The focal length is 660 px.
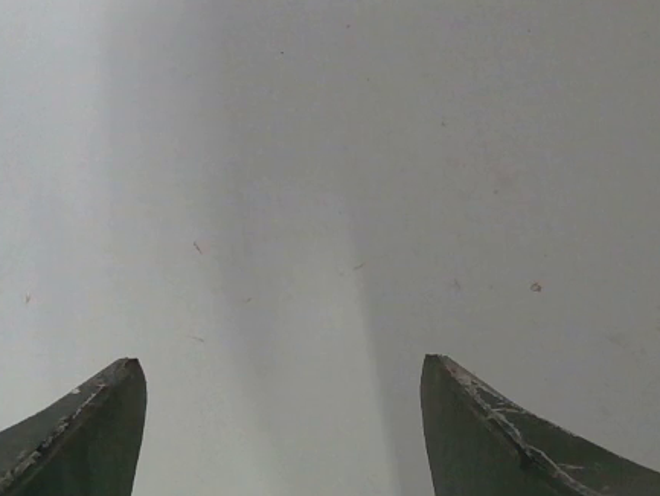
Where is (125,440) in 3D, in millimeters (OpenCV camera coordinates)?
(-41, 38, 127)

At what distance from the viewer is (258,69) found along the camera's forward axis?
326 millimetres

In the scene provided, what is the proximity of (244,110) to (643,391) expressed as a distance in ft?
0.695

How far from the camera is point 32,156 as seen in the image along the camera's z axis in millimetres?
305

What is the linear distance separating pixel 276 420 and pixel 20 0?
0.261 meters

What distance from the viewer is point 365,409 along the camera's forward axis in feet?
0.848

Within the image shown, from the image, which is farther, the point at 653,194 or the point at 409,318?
the point at 653,194

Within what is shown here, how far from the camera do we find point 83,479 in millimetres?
100

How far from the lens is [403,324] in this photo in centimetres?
27.3

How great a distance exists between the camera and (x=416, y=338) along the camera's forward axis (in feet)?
0.889

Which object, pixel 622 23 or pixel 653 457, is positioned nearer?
pixel 653 457

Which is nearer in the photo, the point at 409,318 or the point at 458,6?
the point at 409,318

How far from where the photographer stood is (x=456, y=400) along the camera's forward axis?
4.61 inches

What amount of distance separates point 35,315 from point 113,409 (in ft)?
0.582

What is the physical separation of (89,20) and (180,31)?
0.162 ft

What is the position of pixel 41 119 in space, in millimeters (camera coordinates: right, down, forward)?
(-140, -62, 313)

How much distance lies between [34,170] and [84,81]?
0.053 m

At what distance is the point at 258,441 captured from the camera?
0.253 m

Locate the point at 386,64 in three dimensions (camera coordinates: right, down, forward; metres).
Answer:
(0.027, -0.088, 0.328)

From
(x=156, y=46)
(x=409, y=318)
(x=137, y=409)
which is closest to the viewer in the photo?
(x=137, y=409)

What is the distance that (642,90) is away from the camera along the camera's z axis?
0.322 m

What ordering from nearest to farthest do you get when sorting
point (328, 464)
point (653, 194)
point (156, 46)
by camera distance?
1. point (328, 464)
2. point (653, 194)
3. point (156, 46)

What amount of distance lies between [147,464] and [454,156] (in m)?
0.189
